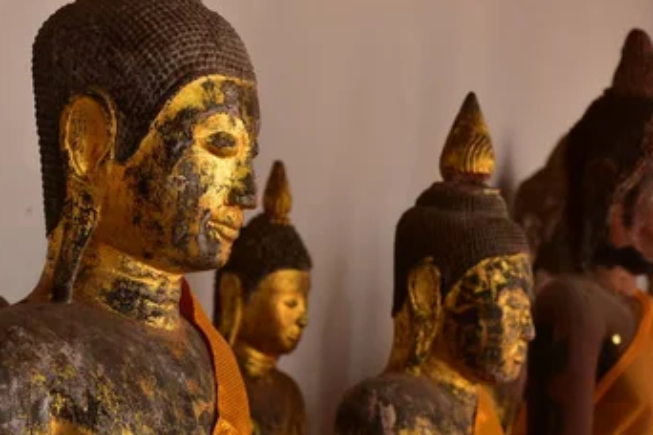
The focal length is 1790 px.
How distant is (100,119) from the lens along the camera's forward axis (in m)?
2.07

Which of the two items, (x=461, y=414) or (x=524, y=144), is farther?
(x=524, y=144)

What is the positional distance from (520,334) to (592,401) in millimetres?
508

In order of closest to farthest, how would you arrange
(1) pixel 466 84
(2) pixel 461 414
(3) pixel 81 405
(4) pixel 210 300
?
(3) pixel 81 405, (2) pixel 461 414, (4) pixel 210 300, (1) pixel 466 84

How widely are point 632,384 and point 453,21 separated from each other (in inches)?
47.6

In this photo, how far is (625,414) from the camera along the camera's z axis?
3.30m

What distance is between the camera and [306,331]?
3687mm

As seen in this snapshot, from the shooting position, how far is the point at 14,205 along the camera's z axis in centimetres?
281

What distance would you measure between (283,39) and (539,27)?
131 cm

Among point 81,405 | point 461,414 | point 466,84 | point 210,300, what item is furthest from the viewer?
point 466,84

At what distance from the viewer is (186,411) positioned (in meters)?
2.09

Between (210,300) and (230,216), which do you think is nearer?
(230,216)

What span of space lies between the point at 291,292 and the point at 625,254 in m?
0.69

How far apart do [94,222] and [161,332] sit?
0.17 m

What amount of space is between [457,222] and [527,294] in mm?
158

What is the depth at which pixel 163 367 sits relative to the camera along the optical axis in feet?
6.85

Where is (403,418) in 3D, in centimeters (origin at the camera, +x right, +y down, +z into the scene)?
(11, 30, 267)

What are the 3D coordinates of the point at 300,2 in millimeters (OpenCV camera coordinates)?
(-51, -428, 3563)

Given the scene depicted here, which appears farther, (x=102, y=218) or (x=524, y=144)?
(x=524, y=144)

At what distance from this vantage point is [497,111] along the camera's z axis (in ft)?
14.5

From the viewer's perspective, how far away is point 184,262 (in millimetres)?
2101

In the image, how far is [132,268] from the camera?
6.99ft

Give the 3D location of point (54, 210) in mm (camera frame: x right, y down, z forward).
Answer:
(-326, -8, 2139)
